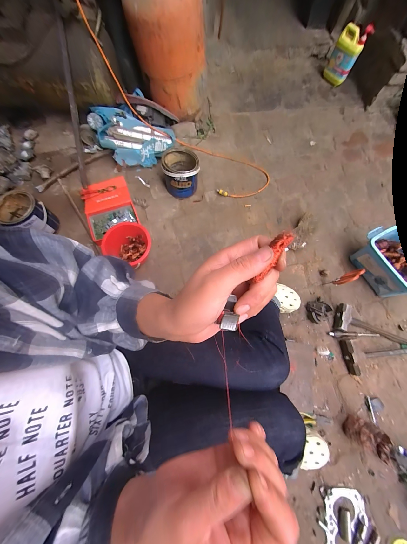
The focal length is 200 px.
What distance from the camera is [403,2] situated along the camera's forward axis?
2.873ft

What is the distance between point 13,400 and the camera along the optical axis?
17.4 cm

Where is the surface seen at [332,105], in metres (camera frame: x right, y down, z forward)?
(0.732, -0.944, 1.111)

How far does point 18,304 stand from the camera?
0.190 metres

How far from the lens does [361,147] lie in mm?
1034

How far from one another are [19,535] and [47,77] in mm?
1308

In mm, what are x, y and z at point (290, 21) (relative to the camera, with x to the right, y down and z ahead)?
(536, -1543, 1209)

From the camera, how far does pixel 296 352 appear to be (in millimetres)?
706

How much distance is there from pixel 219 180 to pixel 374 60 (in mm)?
1018

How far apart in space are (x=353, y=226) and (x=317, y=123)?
0.625m

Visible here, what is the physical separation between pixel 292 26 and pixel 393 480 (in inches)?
88.64

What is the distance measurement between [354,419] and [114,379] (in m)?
0.779

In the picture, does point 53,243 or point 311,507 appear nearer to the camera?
point 53,243

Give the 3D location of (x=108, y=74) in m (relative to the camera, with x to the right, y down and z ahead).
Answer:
(-0.416, -0.865, 0.859)

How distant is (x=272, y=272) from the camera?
17.7 centimetres

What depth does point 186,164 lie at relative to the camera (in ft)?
3.068

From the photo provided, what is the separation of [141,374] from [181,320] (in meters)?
0.315

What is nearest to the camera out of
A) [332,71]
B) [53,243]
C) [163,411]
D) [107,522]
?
[107,522]

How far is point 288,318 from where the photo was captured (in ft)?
2.592

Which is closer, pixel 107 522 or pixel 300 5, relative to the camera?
pixel 107 522

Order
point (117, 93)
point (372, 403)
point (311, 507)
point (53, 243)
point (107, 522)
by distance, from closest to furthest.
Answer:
point (107, 522)
point (53, 243)
point (311, 507)
point (372, 403)
point (117, 93)

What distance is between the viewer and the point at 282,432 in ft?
1.054

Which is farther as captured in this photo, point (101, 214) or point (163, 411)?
point (101, 214)
